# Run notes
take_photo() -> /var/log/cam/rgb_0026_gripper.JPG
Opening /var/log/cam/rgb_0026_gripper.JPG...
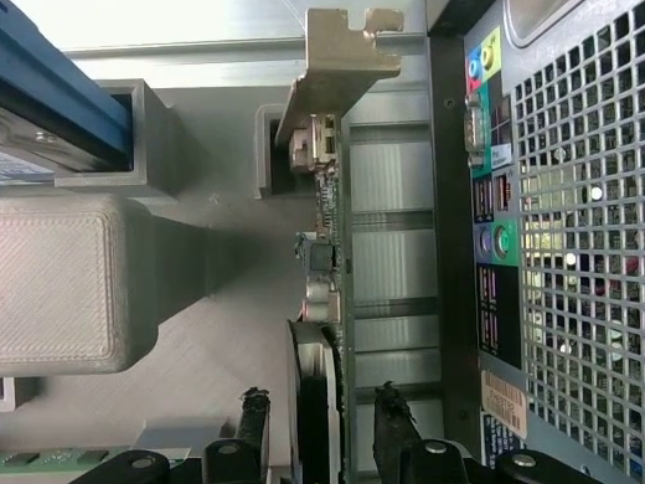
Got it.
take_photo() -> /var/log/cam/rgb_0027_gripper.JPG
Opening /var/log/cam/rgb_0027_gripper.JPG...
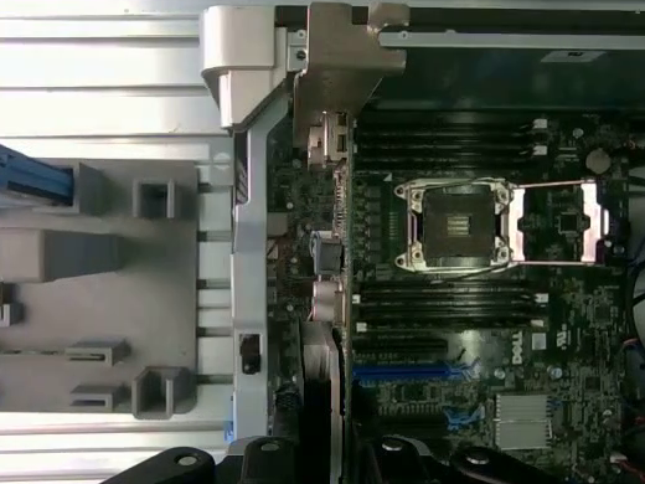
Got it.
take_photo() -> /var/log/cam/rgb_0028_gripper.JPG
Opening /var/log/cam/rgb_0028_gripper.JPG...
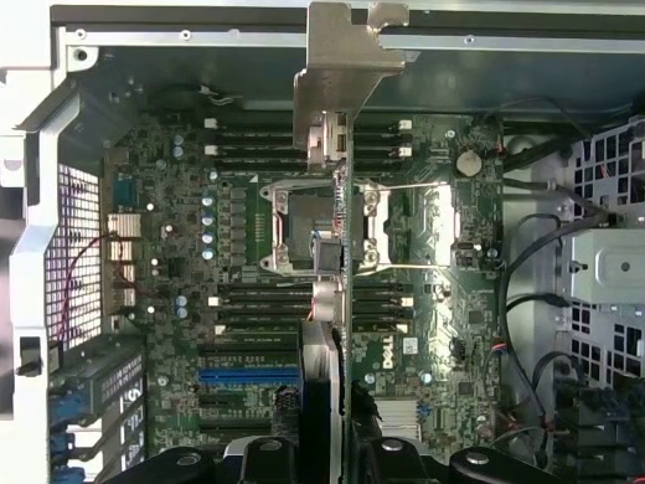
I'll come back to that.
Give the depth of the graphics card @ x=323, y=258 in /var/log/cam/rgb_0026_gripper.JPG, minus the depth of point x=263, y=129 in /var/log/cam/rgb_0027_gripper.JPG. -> -0.109 m
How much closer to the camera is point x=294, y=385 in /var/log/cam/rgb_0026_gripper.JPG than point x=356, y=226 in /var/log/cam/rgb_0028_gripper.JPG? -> 0.245 m
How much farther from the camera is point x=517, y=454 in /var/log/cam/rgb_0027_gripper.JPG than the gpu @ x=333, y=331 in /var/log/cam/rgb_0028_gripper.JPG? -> 0.244 m
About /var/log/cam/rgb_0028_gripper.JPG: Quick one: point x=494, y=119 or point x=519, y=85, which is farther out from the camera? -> Point x=494, y=119
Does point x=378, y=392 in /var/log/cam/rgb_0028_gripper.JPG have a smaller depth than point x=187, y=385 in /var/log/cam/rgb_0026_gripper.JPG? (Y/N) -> N
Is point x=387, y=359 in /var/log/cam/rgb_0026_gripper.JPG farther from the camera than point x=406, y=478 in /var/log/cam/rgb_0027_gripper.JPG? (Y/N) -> Y
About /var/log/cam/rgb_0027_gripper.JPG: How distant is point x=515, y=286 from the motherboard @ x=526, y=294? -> Around 0.012 m
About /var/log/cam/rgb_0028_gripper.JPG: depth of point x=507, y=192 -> Around 0.411 m
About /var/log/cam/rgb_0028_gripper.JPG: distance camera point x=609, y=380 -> Around 0.361 m
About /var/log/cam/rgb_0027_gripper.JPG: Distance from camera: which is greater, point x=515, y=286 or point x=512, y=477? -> Point x=515, y=286
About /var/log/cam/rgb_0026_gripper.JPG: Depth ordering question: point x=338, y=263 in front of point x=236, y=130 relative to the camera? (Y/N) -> Y
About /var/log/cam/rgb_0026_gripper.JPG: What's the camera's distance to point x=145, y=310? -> Around 0.080 m
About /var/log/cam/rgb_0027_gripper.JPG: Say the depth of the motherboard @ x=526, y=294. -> Around 0.397 m
